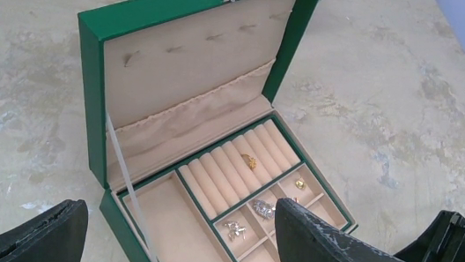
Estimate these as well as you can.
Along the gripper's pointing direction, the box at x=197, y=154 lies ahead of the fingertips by 18.0 cm.
